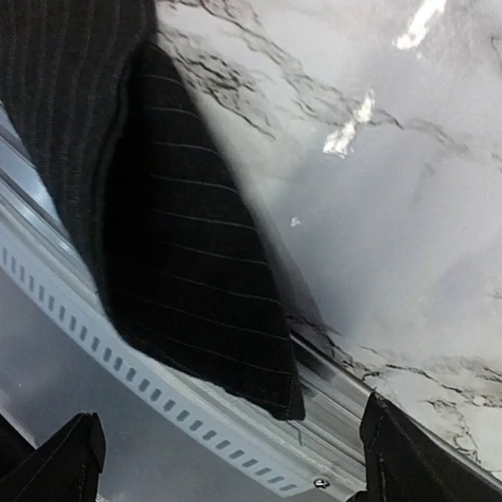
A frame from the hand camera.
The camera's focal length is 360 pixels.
how much do we shift the wrist sideways to center the fingers on the fabric located at (x=156, y=216) Answer: 26 mm left
Along the line the hand is pointing, how far ahead of the fingertips does the fabric located at (x=156, y=216) lie? Answer: 68 mm
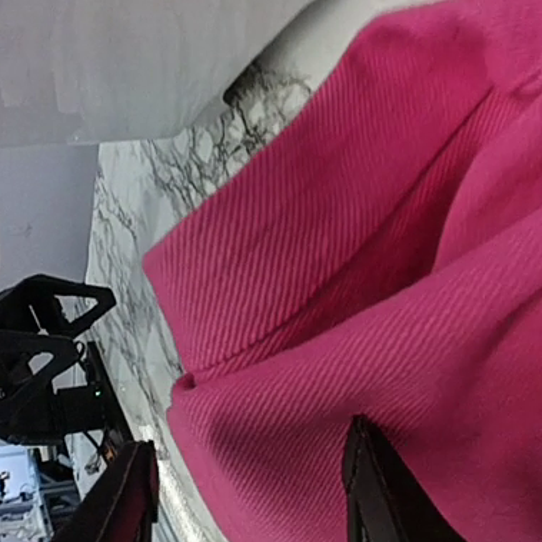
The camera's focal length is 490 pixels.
how much do we shift the wrist sideways to center the fingers on the fabric located at (x=512, y=123) Answer: 70 mm right
Along the line the hand is pointing, how far ahead of the fingertips does the fabric located at (x=512, y=123) lie? Answer: 47 mm
